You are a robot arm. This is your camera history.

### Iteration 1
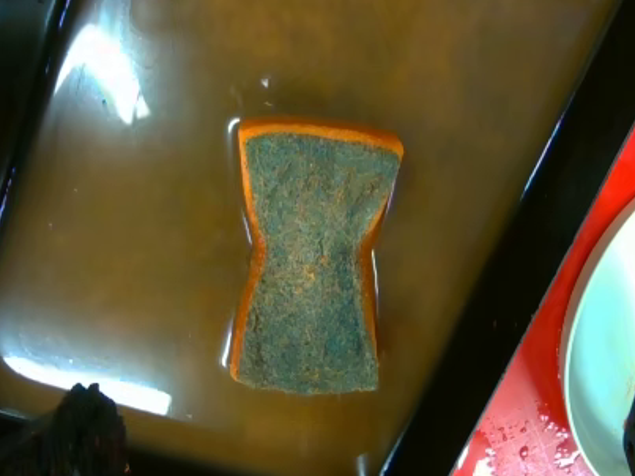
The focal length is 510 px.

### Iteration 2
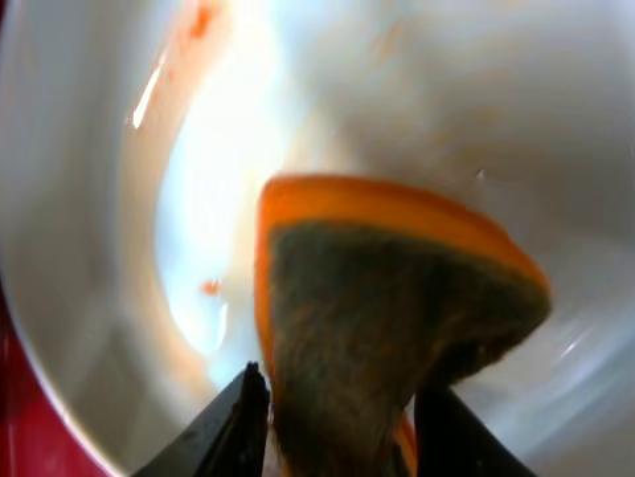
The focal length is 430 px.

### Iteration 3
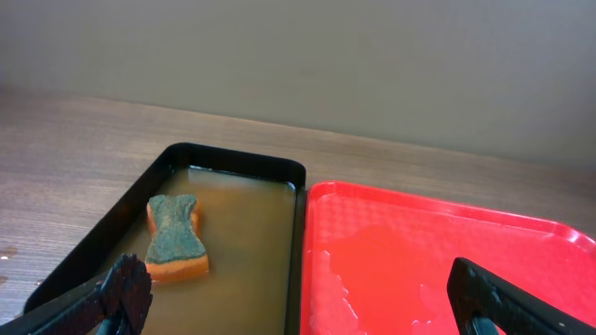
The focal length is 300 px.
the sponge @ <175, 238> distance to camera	27.5 cm
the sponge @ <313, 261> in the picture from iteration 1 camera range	17.0 cm
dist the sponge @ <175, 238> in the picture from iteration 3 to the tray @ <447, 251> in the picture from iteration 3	31.1 cm
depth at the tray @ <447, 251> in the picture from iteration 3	36.8 cm
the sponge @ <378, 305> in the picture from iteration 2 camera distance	9.3 cm
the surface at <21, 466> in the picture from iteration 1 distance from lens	7.5 cm
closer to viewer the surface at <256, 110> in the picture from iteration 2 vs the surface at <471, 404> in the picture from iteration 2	the surface at <256, 110> in the picture from iteration 2
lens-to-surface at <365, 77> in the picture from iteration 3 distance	58.4 cm
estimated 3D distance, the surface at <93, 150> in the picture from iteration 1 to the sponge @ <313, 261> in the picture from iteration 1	8.5 cm
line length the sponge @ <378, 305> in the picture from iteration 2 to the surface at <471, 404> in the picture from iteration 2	5.2 cm
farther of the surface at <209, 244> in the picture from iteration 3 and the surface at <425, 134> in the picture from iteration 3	the surface at <425, 134> in the picture from iteration 3
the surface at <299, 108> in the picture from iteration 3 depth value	61.4 cm
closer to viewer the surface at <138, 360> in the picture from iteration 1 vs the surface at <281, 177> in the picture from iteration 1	the surface at <281, 177> in the picture from iteration 1
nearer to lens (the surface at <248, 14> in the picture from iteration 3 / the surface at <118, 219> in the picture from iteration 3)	the surface at <118, 219> in the picture from iteration 3
